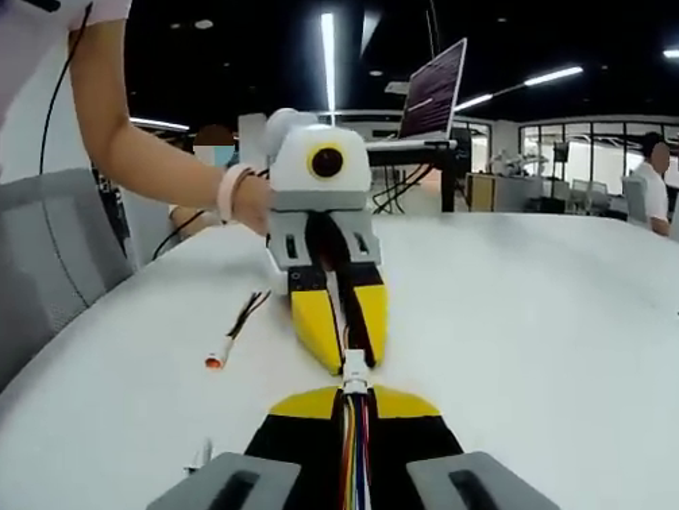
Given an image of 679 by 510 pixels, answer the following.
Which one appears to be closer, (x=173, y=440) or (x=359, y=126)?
(x=173, y=440)

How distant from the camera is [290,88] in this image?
4453mm

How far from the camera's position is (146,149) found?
0.270 meters

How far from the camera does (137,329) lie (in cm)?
18.3

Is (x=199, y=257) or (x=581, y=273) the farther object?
(x=199, y=257)

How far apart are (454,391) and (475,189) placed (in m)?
4.852

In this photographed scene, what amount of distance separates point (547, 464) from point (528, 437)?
0.018 m

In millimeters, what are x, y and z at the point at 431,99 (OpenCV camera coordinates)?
(215, -376, 585)

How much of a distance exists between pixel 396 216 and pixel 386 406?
20.29 inches

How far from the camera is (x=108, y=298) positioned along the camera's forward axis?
23.5 centimetres

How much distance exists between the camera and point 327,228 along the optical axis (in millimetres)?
223

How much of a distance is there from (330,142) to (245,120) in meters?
6.338

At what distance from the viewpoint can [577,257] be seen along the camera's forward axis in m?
0.298

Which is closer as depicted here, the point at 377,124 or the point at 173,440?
the point at 173,440

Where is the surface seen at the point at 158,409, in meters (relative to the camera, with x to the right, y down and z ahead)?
(-0.095, 0.079, 0.110)

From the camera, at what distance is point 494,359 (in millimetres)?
141

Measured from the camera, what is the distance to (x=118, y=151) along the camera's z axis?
25.4 centimetres
